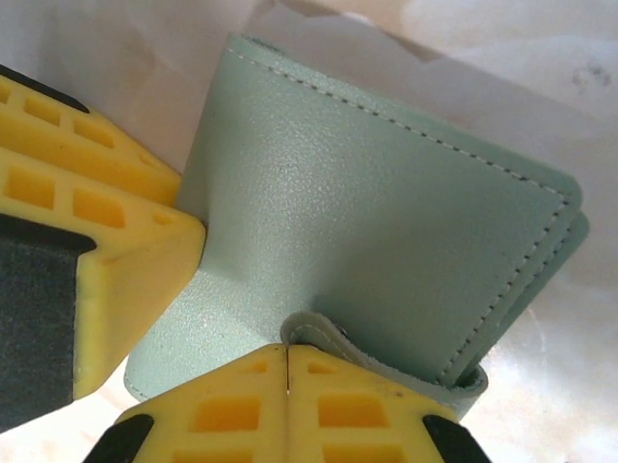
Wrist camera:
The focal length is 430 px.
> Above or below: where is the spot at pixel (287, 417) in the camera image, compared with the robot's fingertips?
below
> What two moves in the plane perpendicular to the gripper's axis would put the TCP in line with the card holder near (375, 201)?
right by 0.016 m, up by 0.037 m
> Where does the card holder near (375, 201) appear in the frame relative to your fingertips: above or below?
above
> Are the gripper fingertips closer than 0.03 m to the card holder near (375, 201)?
no
